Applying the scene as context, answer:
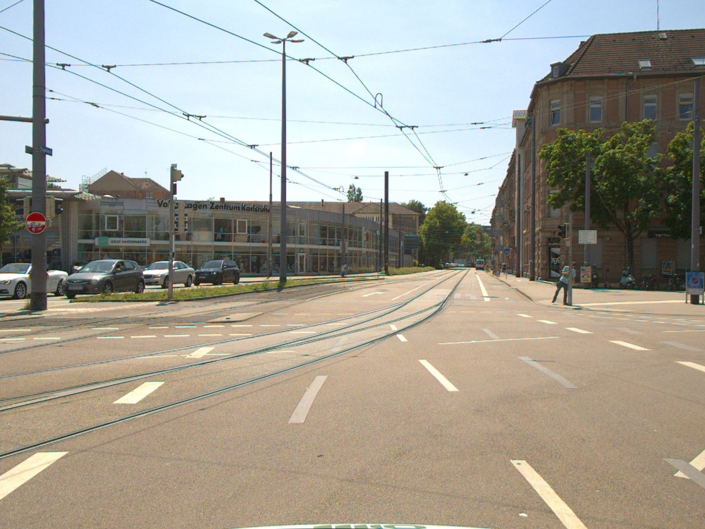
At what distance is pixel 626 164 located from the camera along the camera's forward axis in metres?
45.9

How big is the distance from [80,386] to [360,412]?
12.4 ft

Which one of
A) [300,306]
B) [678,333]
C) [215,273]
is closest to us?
[678,333]

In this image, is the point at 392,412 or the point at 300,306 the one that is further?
the point at 300,306

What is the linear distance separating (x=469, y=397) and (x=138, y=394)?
148 inches

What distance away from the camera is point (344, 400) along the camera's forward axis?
7.79 m

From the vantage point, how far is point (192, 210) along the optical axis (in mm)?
70430

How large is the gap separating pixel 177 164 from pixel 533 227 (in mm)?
45942

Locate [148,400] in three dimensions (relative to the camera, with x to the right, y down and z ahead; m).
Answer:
(-2.24, 1.43, 7.75)

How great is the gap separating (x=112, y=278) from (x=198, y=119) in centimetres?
963

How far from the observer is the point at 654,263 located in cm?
5615

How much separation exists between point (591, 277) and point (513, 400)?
4078 cm

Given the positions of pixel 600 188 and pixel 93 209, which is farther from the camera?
pixel 93 209

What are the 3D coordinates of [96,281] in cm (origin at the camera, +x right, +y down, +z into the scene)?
(-988, 64, 2720)

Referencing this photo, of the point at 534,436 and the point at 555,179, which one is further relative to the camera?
the point at 555,179

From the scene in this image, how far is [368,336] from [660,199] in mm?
47379

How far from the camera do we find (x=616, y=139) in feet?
154

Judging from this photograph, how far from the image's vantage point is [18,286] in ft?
88.7

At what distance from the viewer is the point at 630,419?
7.01 meters

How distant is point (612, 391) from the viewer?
843 cm

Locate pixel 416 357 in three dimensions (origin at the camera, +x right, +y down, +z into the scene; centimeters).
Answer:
(102, 141, 1139)

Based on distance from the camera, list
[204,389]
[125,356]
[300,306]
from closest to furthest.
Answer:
[204,389] → [125,356] → [300,306]

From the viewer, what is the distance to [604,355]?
38.5 ft
